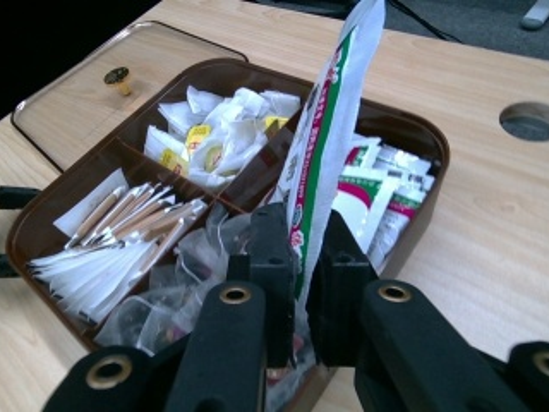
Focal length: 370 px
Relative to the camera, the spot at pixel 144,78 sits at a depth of 47.0 centimetres.
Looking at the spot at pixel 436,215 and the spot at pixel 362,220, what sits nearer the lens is the spot at pixel 362,220.
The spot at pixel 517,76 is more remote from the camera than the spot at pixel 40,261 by 8.3 centimetres.
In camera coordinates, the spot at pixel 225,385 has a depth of 4.9 centimetres.
